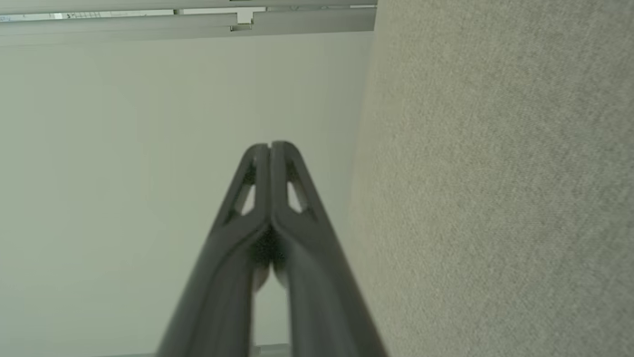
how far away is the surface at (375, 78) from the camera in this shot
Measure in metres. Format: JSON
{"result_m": 0.419}

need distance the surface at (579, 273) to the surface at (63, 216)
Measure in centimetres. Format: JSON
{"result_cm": 94.7}

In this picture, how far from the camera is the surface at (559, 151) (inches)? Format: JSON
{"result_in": 7.5}

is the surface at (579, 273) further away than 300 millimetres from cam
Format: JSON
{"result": false}

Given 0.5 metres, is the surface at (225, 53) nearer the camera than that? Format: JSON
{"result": false}

